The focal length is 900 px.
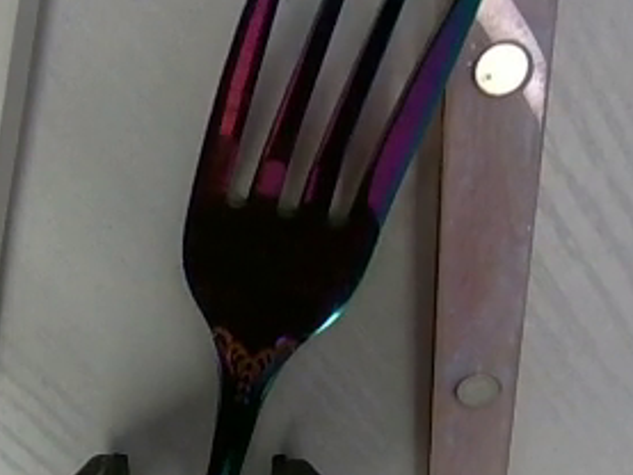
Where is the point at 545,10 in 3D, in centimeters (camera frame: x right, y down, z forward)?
(2.5, -2.5, 11.0)

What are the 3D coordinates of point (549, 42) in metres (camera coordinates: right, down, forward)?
(0.026, -0.022, 0.112)

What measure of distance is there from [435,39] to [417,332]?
0.044 m

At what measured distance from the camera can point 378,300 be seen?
0.131m

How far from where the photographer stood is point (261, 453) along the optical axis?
142mm

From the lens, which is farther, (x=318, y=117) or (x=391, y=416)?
(x=391, y=416)

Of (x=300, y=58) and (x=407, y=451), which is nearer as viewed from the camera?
(x=300, y=58)

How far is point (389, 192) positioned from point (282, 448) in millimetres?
47

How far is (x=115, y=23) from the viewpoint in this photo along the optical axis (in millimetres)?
112

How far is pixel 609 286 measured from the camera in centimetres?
13.2

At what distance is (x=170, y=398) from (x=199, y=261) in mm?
26

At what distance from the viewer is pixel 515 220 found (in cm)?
11.9

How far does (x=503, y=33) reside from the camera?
11.1 cm

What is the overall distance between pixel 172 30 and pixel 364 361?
0.055 metres

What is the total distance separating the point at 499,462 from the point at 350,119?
0.060 metres

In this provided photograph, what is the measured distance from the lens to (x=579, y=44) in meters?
0.116

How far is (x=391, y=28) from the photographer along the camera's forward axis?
112mm

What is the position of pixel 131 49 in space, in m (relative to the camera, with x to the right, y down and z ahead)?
(-0.023, -0.023, 0.113)

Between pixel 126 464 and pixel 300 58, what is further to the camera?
pixel 126 464

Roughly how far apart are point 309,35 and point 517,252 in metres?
0.038

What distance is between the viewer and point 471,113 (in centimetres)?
11.3
